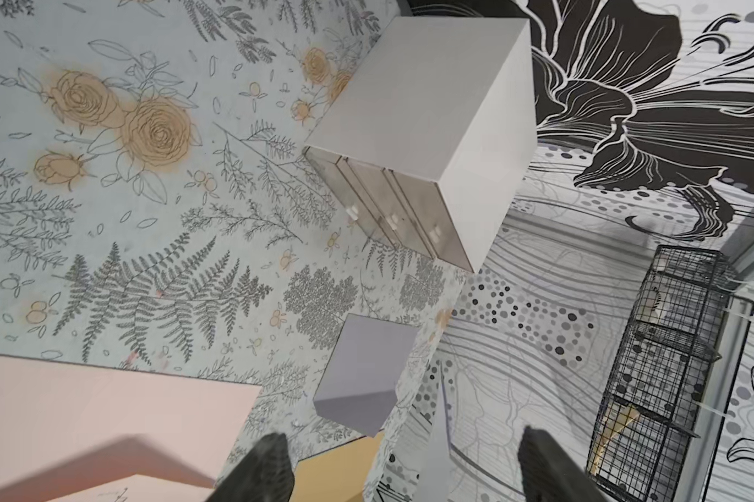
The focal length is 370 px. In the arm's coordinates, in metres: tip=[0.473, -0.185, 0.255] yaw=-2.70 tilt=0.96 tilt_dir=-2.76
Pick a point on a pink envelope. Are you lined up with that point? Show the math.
Pink envelope: pixel (56, 446)
Where the gripper would land if it went straight down: (58, 206)
Gap right in the picture ≈ -0.054 m
Gap up in the picture ≈ -0.146 m
Picture right, in the arm's axes = (cos(yaw), sin(yaw)) = (cos(-2.70), sin(-2.70)) = (-0.904, -0.427)
Picture up, in the arm's axes = (-sin(yaw), cos(yaw)) = (0.427, -0.904)
Move = gap right × picture right + gap up × picture up = -0.054 × (-0.904, -0.427) + (-0.146) × (0.427, -0.904) = (-0.014, 0.155) m
Goal = tip + move = (0.473, -0.185) + (-0.014, 0.155) = (0.459, -0.030) m
Length of the move = √((-0.014)² + 0.155²) = 0.156 m
Lined up (within 0.02 m)? 0.156 ≥ 0.02, so no
